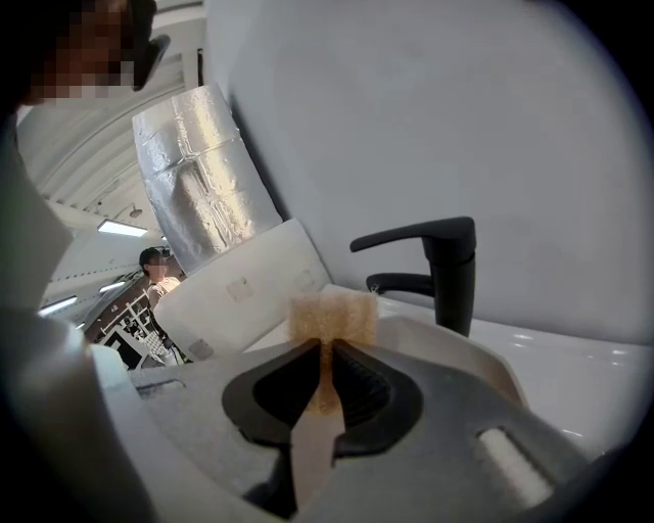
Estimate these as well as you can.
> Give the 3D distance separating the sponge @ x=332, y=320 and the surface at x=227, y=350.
43.5 centimeters.
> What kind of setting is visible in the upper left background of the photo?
It is a large indoor space with a pale, ribbed ceiling and bright overhead lights.
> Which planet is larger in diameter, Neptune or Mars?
Neptune is larger.
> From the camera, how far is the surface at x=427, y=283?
14.2 centimeters.
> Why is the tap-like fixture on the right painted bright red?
It is black, not red.
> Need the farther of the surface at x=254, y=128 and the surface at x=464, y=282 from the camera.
The surface at x=254, y=128.
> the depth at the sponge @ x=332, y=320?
11.4 centimeters.
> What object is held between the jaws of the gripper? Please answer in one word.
Sponge
